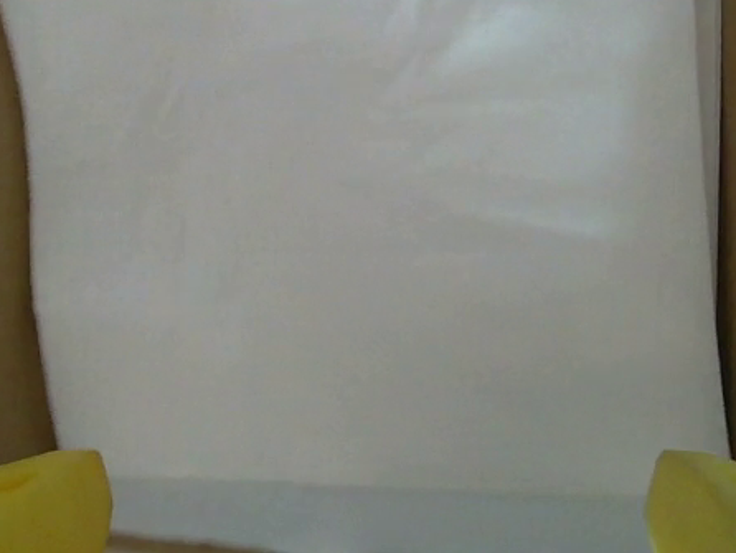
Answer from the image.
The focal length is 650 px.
Looking at the spot at <32, 284> and the spot at <533, 464>, the camera sits closer to the spot at <533, 464>.
In the comparison between the spot at <291, 421> and the spot at <647, 22>, the closer to the camera is the spot at <647, 22>.
For the spot at <23, 403> versus the spot at <654, 141>, closer to the camera is the spot at <654, 141>.
Going straight from the spot at <32, 284> to the spot at <533, 464> covers 0.166 m.
The distance between the lens and the spot at <360, 60> is 0.171 m.
